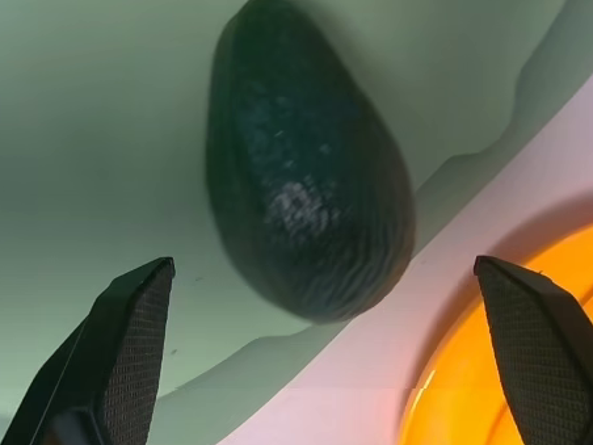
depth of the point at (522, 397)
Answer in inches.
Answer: 4.0 in
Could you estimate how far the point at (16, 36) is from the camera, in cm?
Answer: 14.9 cm
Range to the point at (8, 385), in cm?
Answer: 17.8 cm
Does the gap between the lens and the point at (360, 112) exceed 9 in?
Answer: no
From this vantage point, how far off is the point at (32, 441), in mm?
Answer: 70 mm
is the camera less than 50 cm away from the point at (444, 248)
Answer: yes
